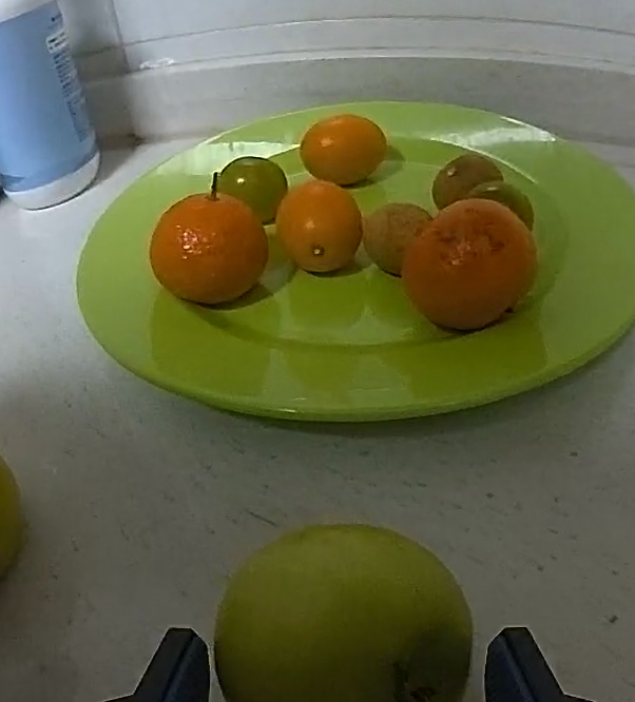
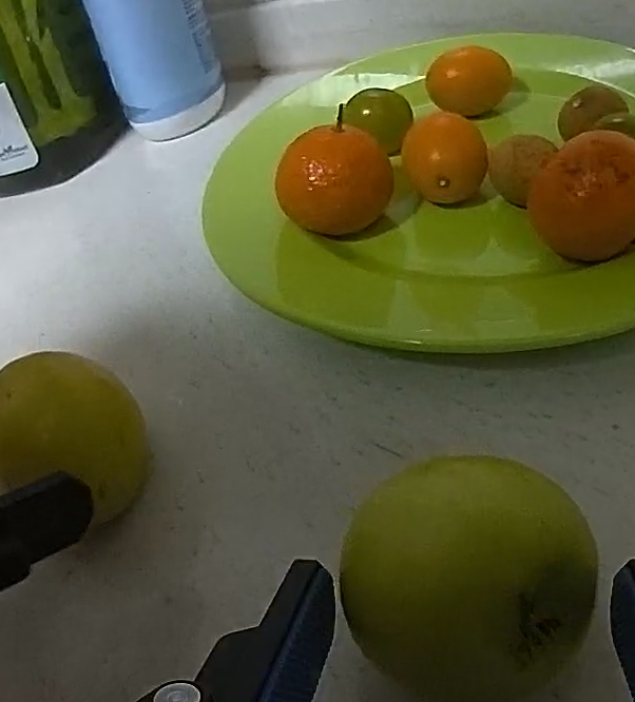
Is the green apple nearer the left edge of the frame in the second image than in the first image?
no
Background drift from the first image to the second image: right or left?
right
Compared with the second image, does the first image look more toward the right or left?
right
